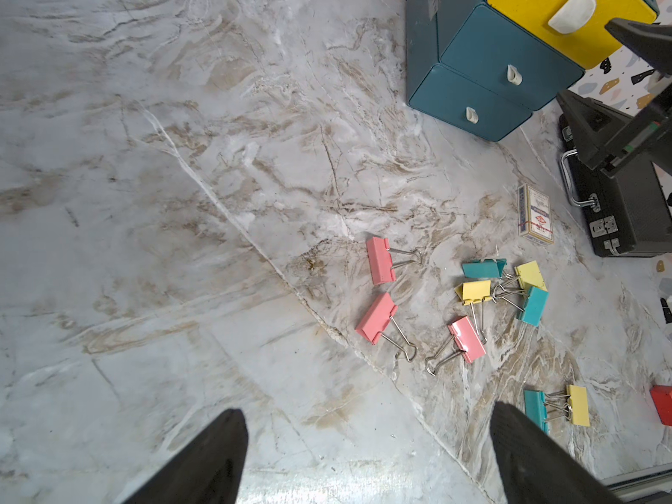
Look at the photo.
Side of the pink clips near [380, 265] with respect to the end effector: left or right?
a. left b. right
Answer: b
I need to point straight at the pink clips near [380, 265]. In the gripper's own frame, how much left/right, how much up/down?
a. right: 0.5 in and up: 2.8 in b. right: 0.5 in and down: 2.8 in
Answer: b
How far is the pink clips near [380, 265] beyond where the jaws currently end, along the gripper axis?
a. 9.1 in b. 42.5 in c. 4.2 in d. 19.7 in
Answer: a
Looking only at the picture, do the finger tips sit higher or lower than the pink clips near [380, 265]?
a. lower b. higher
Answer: a
